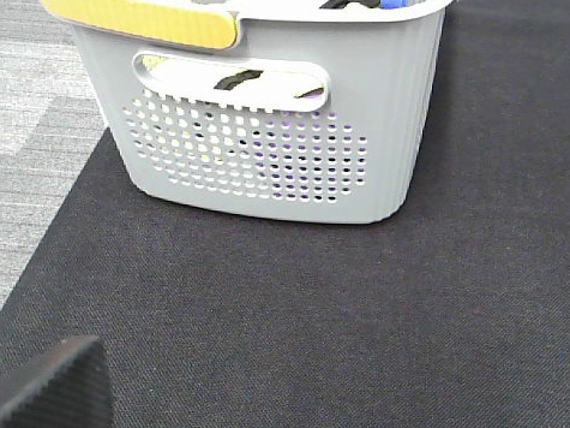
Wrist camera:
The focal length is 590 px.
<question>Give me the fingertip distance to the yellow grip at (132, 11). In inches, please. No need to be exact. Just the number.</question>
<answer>11</answer>
